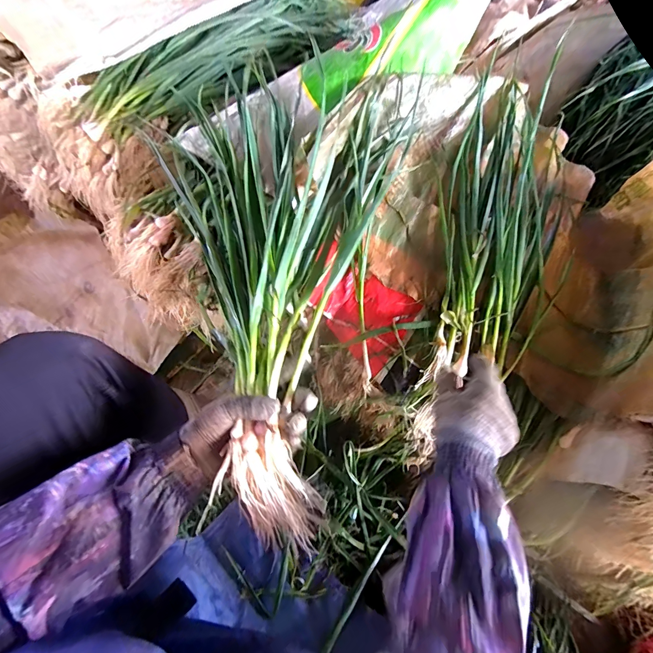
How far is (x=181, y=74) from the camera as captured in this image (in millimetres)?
614

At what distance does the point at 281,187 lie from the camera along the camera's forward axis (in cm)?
44.9

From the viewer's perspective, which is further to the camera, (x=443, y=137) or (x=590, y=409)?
(x=443, y=137)

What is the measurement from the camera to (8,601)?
250 millimetres

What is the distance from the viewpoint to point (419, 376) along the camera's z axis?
0.472m

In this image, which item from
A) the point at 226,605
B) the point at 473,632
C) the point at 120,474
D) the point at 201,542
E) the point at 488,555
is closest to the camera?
the point at 473,632

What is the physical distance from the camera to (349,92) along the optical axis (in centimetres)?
50.2

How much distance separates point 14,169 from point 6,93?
0.142 m

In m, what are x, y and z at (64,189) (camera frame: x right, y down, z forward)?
(-0.543, -0.285, 0.736)

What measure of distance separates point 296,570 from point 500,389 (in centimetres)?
39.8

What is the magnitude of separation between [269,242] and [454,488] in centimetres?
32.5

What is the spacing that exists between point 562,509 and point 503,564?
0.287 metres

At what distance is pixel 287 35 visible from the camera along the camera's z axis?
0.662 m

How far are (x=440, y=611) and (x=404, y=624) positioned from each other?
1.30 inches

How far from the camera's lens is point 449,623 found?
0.793ft

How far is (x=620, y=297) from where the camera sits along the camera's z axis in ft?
1.839

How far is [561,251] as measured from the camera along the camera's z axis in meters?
0.559

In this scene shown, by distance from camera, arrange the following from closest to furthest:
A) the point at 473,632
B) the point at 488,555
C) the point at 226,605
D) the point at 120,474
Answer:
the point at 473,632 → the point at 488,555 → the point at 120,474 → the point at 226,605

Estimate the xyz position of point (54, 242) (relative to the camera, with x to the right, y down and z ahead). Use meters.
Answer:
(-0.674, -0.209, 0.878)

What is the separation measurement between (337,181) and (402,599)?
48.6 cm

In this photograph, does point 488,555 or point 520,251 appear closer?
point 488,555

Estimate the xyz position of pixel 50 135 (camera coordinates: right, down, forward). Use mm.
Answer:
(-504, -350, 650)
